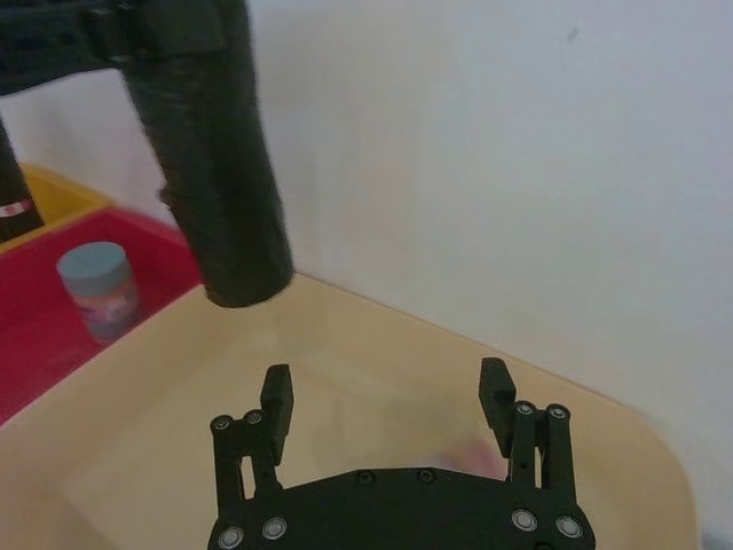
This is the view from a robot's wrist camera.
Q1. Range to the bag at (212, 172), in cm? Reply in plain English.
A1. The bag at (212, 172) appears at a camera distance of 16.9 centimetres.

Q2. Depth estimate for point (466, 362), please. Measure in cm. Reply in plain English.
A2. From the lens, point (466, 362) is about 32.7 centimetres away.

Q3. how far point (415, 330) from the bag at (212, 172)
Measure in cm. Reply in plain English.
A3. In the real scene, point (415, 330) and the bag at (212, 172) are separated by 20.8 centimetres, point to point.

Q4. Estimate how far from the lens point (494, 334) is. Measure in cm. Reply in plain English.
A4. From the lens, point (494, 334) is about 31.3 centimetres away.

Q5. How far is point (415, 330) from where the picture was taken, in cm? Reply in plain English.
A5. Relative to the camera, point (415, 330) sits at a depth of 33.7 centimetres.

